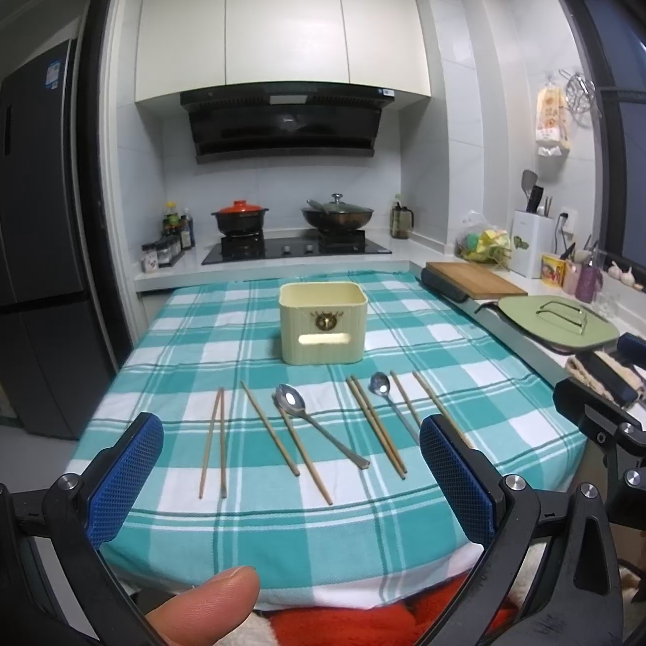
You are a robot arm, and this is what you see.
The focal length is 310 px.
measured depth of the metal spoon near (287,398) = 47.5 cm
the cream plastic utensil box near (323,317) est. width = 15.5 cm
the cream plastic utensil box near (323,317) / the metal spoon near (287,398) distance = 15.9 cm
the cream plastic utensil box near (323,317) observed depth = 54.2 cm
